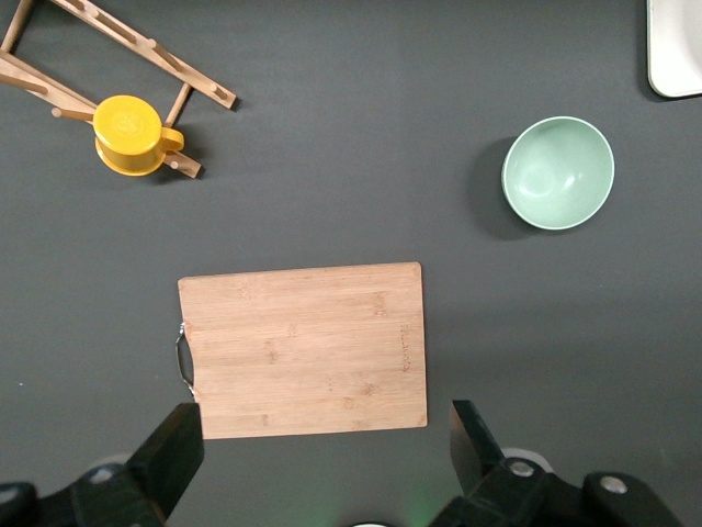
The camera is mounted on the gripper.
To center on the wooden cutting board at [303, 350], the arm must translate left.
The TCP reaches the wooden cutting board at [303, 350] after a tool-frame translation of 2.4 inches left, 3.6 inches down and 16.6 inches forward.
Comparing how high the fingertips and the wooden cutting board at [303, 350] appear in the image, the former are lower.
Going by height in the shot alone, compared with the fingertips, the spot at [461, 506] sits lower.
